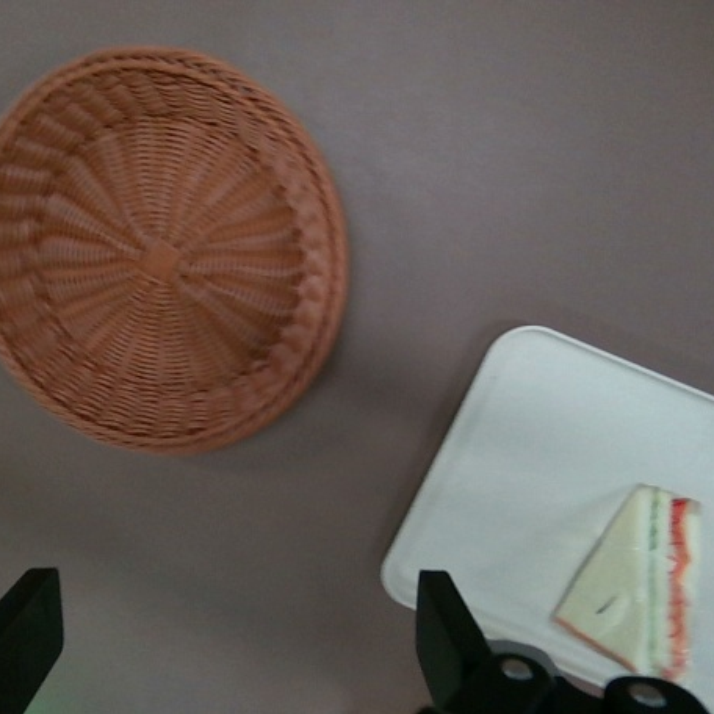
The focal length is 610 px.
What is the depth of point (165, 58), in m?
0.408
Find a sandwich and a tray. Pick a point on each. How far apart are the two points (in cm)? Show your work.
Sandwich: at (634, 578), depth: about 46.7 cm
Tray: at (534, 454), depth: about 49.5 cm
Difference in the image plane: about 11.4 cm
Depth difference = 49.5 - 46.7 = 2.8 cm
Straight-line distance = sqrt(difference in the image plane^2 + depth difference^2) = sqrt(11.4^2 + 2.8^2) = 11.7 cm
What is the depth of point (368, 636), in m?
0.557
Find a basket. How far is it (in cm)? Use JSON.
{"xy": [158, 248], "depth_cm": 48.0}
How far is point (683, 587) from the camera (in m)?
0.447
